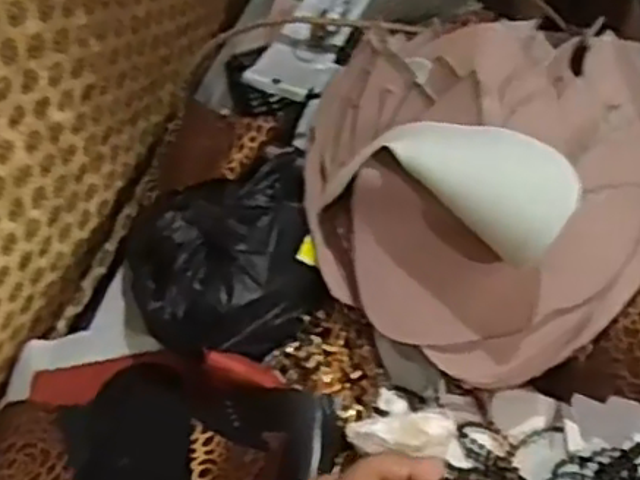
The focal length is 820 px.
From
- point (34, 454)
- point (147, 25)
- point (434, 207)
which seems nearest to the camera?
point (434, 207)

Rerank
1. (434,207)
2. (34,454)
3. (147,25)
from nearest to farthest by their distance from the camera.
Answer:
1. (434,207)
2. (34,454)
3. (147,25)

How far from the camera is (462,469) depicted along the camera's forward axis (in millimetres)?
493

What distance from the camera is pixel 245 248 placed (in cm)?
50.2

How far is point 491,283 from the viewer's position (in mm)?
473

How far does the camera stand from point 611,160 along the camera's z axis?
49.5cm

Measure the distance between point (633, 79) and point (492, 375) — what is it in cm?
22.2

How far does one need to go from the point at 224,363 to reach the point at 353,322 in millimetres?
88

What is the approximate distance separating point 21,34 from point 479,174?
26.1cm

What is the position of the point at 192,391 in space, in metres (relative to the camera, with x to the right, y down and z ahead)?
(-0.079, 0.094, 0.520)

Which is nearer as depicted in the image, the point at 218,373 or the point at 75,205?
the point at 218,373

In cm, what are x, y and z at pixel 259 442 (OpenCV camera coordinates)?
(-3.5, 11.9, 48.9)

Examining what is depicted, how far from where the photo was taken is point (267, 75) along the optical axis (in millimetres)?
608

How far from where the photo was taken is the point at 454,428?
49.2 cm

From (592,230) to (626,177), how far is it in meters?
0.041

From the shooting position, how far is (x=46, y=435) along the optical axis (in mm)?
529

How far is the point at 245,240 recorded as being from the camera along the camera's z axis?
508 mm

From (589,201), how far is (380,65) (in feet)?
0.517

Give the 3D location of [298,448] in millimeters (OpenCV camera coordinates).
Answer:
(-13, 121, 481)

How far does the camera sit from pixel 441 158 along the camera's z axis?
450 millimetres

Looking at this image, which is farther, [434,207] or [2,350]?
[2,350]

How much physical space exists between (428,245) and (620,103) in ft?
0.540

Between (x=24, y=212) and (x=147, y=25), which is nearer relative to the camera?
(x=24, y=212)
